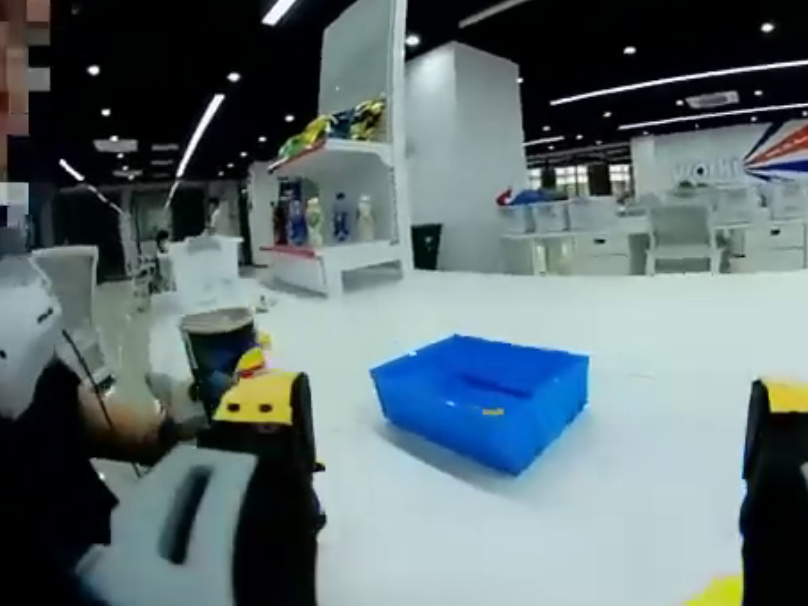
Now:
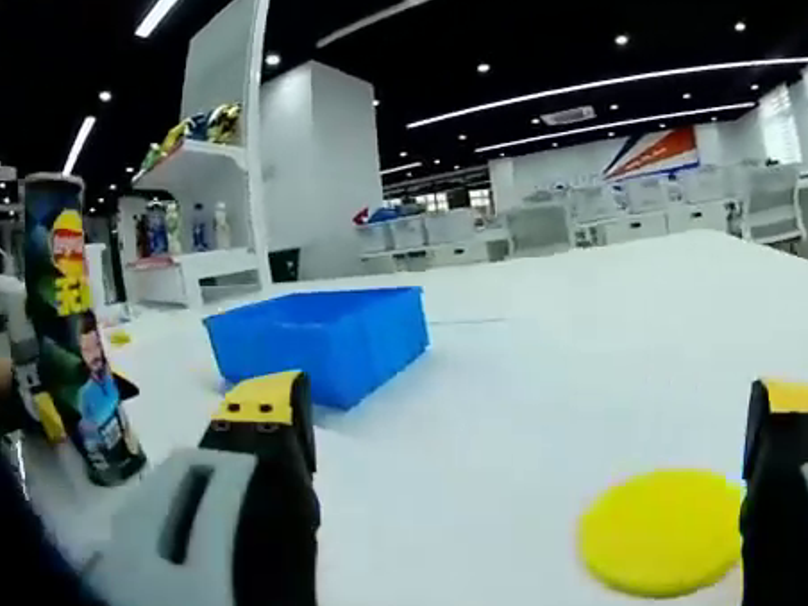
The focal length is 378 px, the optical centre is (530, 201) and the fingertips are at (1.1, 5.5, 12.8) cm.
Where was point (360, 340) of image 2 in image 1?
[529, 408]
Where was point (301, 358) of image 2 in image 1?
[471, 421]
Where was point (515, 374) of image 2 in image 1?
[661, 451]
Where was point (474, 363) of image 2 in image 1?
[623, 427]
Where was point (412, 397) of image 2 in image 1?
[570, 462]
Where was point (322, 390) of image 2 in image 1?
[490, 453]
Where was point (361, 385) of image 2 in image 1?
[528, 448]
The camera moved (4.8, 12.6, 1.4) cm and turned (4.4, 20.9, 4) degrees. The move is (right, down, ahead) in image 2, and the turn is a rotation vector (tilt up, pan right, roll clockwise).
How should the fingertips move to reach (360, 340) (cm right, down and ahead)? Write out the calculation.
Same point in image 1: (529, 408)
Lens distortion: too large to triangulate
Depth by eye ≈ 28.1 cm
Right of the camera ≈ -14.4 cm
Down from the camera ≈ 11.8 cm
Offset = (right, down, depth) - fingertips = (-14.4, 11.8, 28.1) - (1.1, 5.5, 12.8) = (-15.5, 6.3, 15.3) cm
Would closing now pinch that exact spot? no
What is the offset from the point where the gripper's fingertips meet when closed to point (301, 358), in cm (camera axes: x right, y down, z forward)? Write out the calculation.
Same point in image 1: (471, 421)
Lens distortion: too large to triangulate
Depth by eye ≈ 25.5 cm
Right of the camera ≈ -19.3 cm
Down from the camera ≈ 13.2 cm
Offset = (right, down, depth) - fingertips = (-19.3, 13.2, 25.5) - (1.1, 5.5, 12.8) = (-20.4, 7.7, 12.7) cm
Would closing now pinch that exact spot? no
